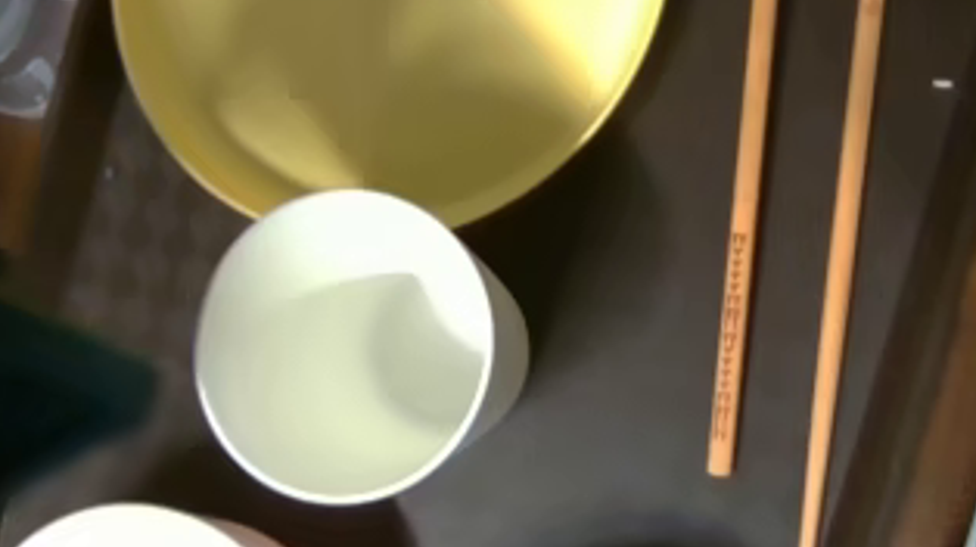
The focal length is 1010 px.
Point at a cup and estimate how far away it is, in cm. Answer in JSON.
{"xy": [362, 349], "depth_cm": 25.5}
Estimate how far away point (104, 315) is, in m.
0.349
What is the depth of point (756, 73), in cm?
30.3
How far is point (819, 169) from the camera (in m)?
0.303
